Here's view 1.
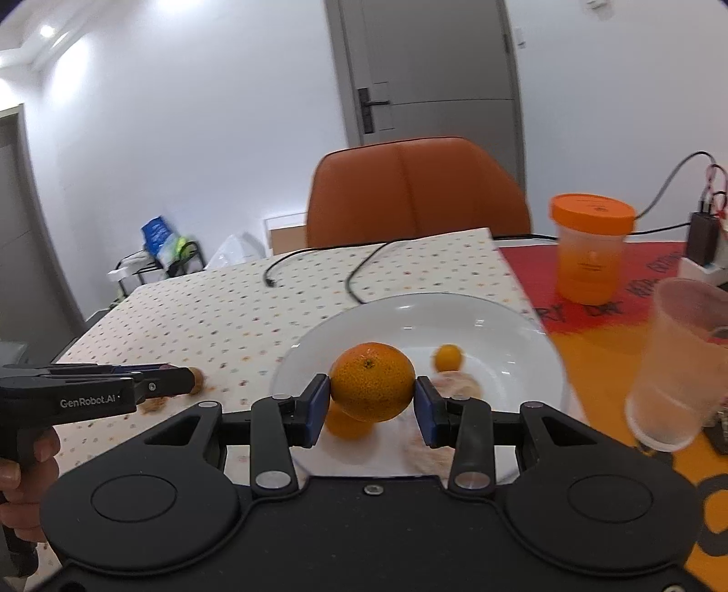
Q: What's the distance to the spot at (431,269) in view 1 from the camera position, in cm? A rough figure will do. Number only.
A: 45
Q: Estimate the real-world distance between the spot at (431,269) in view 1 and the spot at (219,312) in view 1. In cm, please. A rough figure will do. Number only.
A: 29
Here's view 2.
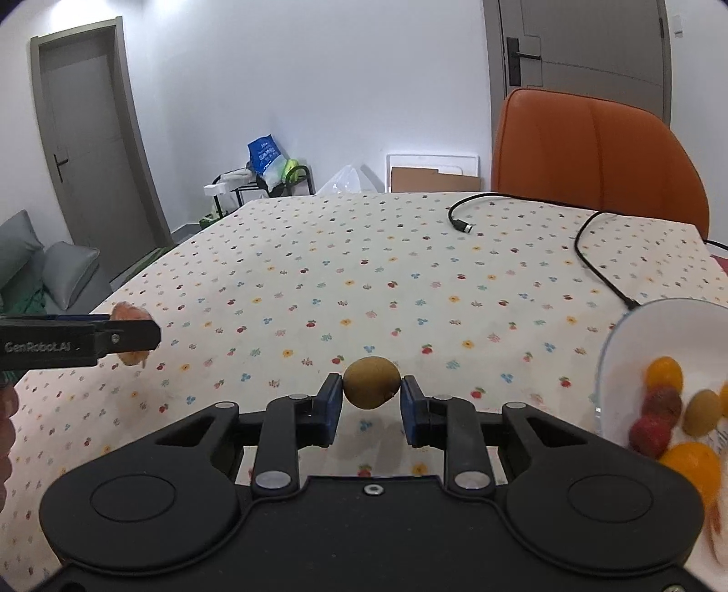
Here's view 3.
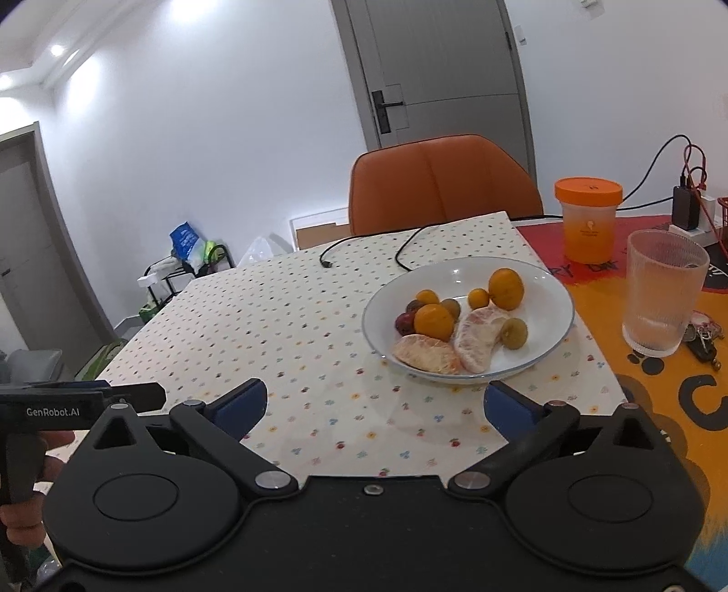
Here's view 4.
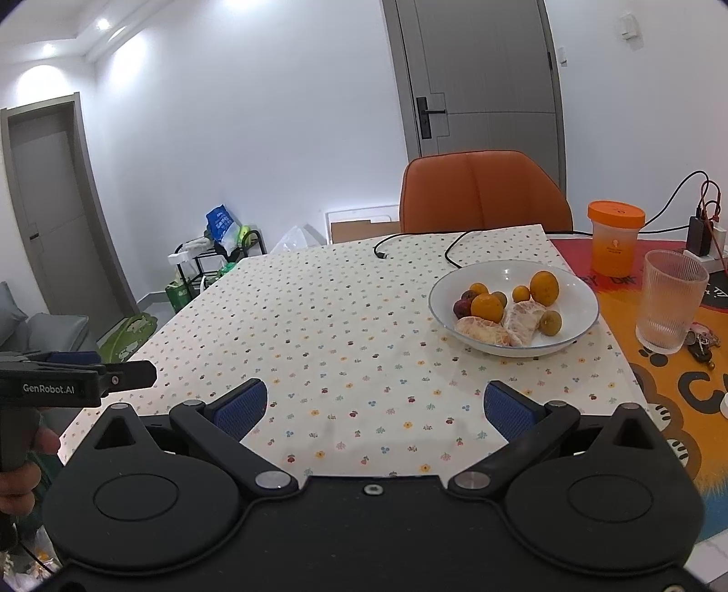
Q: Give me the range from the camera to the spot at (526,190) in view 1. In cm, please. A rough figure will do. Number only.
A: 159
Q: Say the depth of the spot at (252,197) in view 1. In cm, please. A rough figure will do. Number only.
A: 173
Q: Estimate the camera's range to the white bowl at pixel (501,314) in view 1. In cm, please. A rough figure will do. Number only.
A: 27
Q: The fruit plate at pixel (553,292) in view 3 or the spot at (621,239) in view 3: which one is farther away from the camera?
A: spot at (621,239) in view 3
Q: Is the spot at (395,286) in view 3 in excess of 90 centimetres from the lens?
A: Nope
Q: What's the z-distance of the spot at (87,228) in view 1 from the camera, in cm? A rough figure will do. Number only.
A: 184
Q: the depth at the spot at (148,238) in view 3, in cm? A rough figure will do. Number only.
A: 203
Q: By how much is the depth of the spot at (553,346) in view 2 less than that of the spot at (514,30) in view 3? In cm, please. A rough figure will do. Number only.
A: 101
